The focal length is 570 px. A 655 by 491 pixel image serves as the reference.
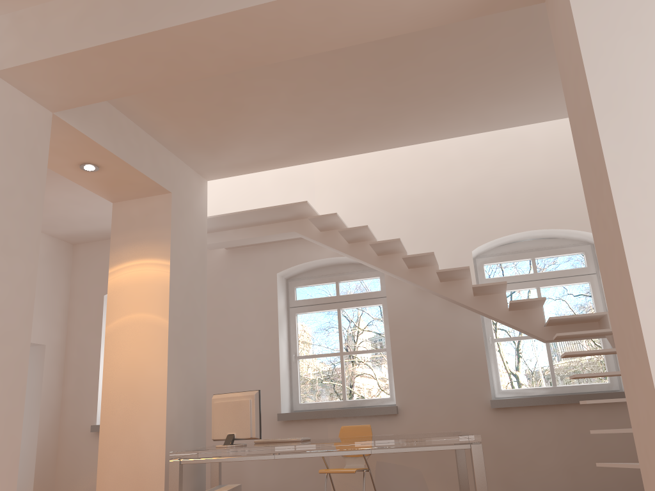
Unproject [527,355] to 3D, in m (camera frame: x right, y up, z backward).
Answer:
(2.74, -1.51, -7.79)

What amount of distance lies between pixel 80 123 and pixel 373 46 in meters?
2.17

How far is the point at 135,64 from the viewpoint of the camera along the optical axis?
3369 mm

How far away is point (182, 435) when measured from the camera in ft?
16.0

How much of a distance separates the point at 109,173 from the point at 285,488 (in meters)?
3.77

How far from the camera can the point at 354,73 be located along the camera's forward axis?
4.28 meters

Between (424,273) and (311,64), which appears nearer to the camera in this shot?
(311,64)

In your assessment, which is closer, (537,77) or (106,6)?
(106,6)

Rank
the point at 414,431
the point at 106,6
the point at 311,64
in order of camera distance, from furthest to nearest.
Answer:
the point at 414,431
the point at 311,64
the point at 106,6

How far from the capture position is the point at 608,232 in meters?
2.35

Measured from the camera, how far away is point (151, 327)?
4.92 m

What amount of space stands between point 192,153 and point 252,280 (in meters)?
2.03

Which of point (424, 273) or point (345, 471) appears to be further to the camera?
point (424, 273)

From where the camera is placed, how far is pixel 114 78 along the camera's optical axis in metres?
3.50

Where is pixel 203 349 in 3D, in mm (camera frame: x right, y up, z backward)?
(-1189, -993, -5420)

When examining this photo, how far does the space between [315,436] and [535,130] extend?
166 inches

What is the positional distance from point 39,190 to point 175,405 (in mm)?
2163

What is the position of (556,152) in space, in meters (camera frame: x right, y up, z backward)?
(2.55, 1.03, -6.30)

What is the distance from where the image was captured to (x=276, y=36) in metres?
3.19

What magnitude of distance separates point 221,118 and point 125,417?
8.67 feet

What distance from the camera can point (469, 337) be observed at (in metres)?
6.03

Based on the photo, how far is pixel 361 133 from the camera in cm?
520

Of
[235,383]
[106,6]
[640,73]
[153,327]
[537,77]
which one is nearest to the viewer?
[640,73]
